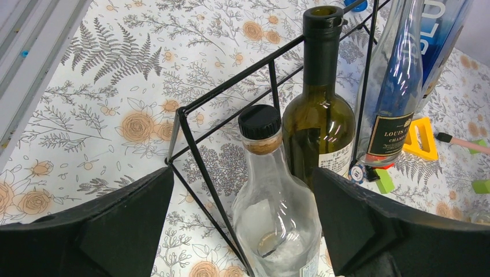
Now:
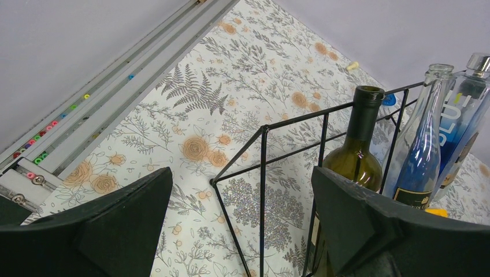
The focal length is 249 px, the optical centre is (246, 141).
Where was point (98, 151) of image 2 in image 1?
[12, 166]
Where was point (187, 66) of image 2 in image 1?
[96, 21]
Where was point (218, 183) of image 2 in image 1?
[176, 160]
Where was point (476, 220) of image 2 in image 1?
[457, 118]
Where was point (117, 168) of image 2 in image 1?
[45, 178]
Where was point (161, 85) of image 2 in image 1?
[68, 56]
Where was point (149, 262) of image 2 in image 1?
on the gripper
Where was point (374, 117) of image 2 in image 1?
[336, 50]
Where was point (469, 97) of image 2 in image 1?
out of view
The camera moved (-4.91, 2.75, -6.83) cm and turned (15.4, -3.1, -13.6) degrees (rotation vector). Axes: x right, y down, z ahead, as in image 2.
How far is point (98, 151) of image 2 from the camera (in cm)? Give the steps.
In image 1: (12, 166)
Lens distortion: small
Without the rotation = (12, 166) rotated by (-15.4, 3.1, 13.6) degrees = (22, 178)
Shift in x = 22 - 98 = -76 px
Pixels from centre = 22 - 246 = -224 px
Depth = (focal length * move right - pixels from centre * move ahead) / shift = (249 * (-4.91) - (-224) * (-6.83)) / (-76) = (-1222.59 - 1529.92) / (-76) = -2752.51 / (-76) = 36.2 cm
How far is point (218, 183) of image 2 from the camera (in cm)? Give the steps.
In image 1: (176, 160)
Lens distortion: small
Without the rotation = (176, 160) rotated by (-15.4, 3.1, 13.6) degrees = (177, 212)
Shift in x = 177 - 218 = -41 px
Pixels from centre = 177 - 246 = -69 px
Depth = (focal length * move right - pixels from centre * move ahead) / shift = (249 * (-4.91) - (-69) * (-6.83)) / (-41) = (-1222.59 - 471.27) / (-41) = -1693.86 / (-41) = 41.3 cm
